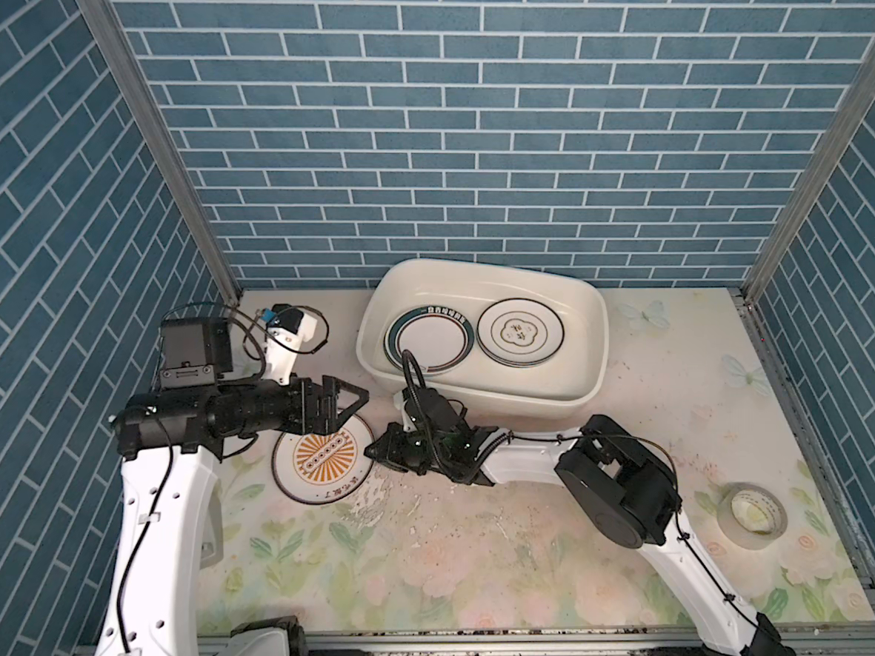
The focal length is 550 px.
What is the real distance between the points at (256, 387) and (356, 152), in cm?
57.3
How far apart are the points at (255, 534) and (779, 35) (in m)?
1.153
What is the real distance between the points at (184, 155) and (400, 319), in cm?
50.3
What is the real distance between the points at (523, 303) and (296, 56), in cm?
62.2
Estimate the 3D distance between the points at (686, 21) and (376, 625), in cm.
102.4
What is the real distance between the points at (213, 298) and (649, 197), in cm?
95.8
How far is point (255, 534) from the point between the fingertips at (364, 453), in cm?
21.4
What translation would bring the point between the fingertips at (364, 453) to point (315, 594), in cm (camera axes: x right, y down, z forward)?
-4.8, 18.6, -13.2
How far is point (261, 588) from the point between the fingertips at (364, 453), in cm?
25.8
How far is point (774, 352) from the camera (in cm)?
119.3
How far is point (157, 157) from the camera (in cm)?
97.9
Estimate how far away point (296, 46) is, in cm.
86.3
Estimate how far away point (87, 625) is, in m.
0.800
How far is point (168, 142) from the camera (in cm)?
97.1
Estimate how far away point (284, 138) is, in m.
0.982
